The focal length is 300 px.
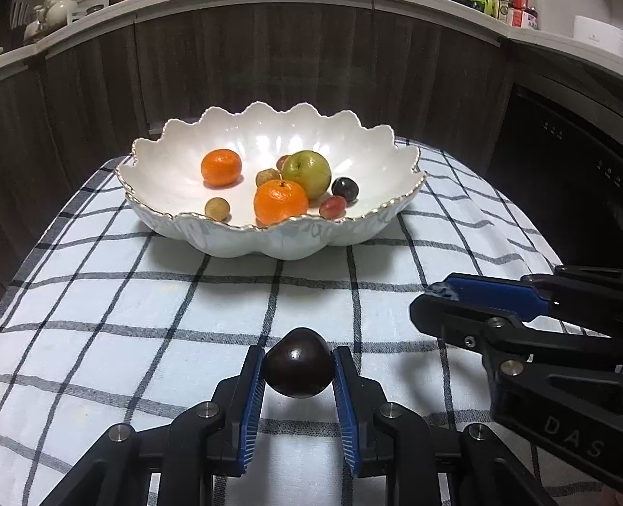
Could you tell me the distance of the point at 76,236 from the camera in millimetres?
240

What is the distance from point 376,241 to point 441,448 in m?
0.21

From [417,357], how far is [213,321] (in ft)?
0.45

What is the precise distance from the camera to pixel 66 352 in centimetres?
14.8

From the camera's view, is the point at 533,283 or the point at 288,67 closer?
the point at 533,283

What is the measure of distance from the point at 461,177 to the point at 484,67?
1.691 ft

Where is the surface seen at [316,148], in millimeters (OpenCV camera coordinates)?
(7, -134, 366)

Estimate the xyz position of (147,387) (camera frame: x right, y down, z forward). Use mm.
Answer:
(-97, 78, 143)

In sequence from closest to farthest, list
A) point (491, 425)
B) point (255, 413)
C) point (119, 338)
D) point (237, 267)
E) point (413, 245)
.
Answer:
1. point (255, 413)
2. point (491, 425)
3. point (119, 338)
4. point (237, 267)
5. point (413, 245)

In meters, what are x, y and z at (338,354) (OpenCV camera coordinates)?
(0.011, 0.039, 0.111)

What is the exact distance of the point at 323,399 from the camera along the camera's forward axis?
0.497ft

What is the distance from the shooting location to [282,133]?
1.217ft

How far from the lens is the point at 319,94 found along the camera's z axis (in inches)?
26.70

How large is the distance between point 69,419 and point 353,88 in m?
0.80

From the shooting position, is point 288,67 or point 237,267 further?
point 288,67

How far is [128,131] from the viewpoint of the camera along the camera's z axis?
0.70 metres

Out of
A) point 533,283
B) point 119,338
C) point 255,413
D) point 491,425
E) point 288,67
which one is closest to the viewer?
point 255,413

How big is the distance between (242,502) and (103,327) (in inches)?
6.00

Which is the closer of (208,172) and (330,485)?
(330,485)

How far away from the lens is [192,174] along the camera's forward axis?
0.31 meters

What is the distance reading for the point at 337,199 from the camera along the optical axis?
0.890 feet

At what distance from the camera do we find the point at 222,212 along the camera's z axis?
25.2 cm

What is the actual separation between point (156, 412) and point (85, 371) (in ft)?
0.21
